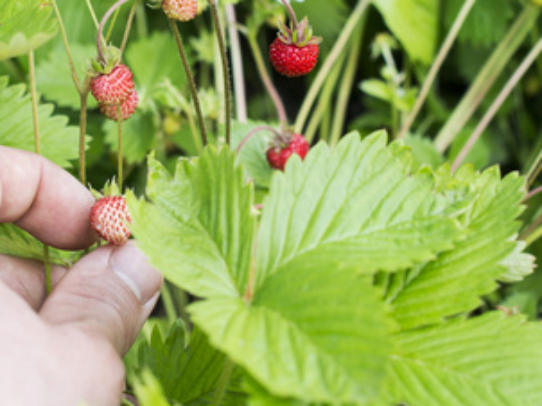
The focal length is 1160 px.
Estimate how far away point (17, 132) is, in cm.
36.6
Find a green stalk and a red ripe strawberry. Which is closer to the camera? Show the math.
Green stalk: pixel (454, 29), depth ~ 45.8 cm
Red ripe strawberry: pixel (295, 51), depth ~ 31.9 cm
Compare the depths: 31.9 < 45.8
Closer to the camera: red ripe strawberry
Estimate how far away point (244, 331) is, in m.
0.268
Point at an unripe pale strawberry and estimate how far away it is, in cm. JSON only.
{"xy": [112, 220], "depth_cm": 30.9}
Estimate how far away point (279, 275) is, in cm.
28.4
